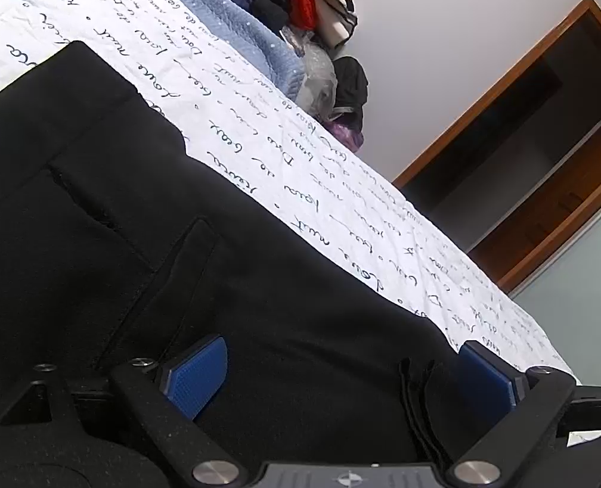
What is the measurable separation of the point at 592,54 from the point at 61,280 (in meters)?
3.249

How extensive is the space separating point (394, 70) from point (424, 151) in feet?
1.725

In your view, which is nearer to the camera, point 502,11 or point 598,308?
point 598,308

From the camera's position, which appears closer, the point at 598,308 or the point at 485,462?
the point at 485,462

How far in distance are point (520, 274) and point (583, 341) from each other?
508mm

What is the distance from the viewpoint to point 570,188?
81.45 inches

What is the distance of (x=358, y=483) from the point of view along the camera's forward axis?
61 millimetres

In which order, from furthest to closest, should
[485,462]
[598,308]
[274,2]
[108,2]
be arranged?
[274,2], [598,308], [108,2], [485,462]

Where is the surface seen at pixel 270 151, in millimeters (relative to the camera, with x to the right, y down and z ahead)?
(-29, -86, 406)

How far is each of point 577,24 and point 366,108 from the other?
1.502 meters

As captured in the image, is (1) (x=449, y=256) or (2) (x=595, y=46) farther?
(2) (x=595, y=46)

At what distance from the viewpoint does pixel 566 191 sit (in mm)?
2091

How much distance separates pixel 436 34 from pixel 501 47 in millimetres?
409

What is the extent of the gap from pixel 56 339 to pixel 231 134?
0.269 meters

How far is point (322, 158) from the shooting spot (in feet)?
1.747

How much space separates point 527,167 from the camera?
10.293 ft

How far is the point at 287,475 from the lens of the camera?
0.207 feet

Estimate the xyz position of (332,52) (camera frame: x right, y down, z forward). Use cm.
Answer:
(16.1, -105.8, 230.5)

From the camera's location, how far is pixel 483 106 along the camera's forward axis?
240.1 centimetres

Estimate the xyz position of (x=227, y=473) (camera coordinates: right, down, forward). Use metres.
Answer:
(-0.012, 0.036, 0.064)

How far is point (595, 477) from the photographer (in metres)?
0.051

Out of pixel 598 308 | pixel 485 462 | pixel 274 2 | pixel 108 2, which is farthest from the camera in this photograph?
pixel 274 2

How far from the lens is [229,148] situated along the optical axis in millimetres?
338
